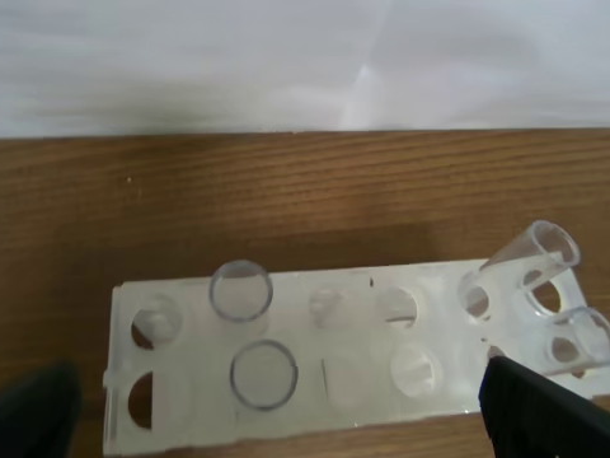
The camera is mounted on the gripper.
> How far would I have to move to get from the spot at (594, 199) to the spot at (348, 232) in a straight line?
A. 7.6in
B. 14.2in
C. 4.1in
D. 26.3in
A
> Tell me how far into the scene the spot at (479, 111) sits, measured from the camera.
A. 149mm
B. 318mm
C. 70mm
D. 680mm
B
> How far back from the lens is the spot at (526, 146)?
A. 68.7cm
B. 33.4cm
B
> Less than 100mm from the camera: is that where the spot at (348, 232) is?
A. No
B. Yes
A
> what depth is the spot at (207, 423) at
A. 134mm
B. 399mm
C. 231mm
A
